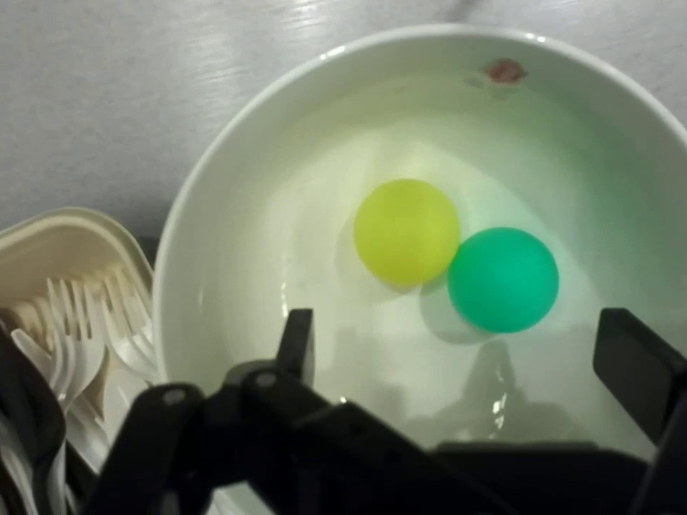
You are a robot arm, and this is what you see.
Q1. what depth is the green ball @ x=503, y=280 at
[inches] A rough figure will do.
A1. Approx. 7 in

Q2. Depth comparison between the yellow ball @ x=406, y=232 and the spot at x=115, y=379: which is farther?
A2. The spot at x=115, y=379

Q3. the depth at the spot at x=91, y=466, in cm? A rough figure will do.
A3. Approx. 25 cm

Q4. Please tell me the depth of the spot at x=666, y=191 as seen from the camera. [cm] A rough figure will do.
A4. Approx. 16 cm

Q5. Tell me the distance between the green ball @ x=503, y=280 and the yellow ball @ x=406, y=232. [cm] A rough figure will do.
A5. Approx. 4 cm

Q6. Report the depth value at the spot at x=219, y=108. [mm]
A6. Approx. 225 mm

